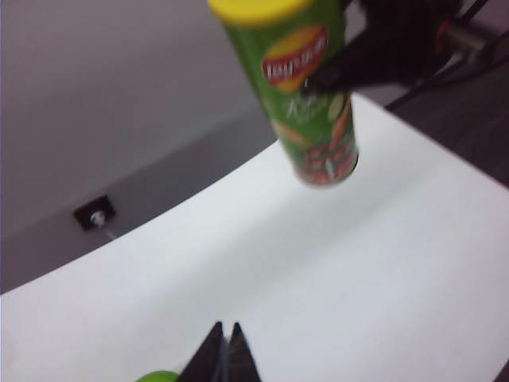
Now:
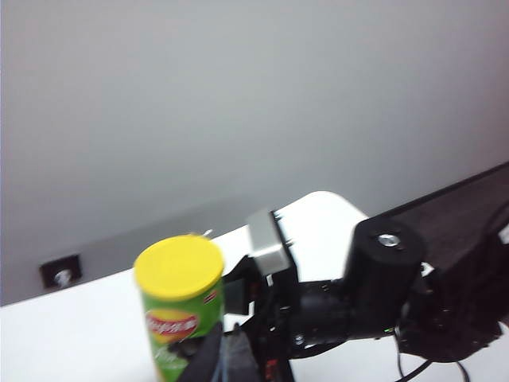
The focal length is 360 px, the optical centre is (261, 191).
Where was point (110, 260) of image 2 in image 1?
[137, 194]
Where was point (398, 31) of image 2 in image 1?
out of view
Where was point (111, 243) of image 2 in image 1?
[134, 179]
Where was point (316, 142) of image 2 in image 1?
hidden
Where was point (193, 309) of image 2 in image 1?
moved
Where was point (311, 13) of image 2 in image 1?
out of view
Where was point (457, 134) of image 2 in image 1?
out of view
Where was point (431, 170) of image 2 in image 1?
hidden
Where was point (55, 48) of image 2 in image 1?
out of view
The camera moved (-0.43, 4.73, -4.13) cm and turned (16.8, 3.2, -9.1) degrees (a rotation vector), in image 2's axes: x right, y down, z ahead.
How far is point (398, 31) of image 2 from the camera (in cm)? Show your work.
In image 1: out of view, so can't triangulate
Estimated depth: about 106.2 cm
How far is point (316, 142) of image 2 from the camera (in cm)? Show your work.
In image 1: hidden, so can't triangulate
Estimated depth: about 115.0 cm
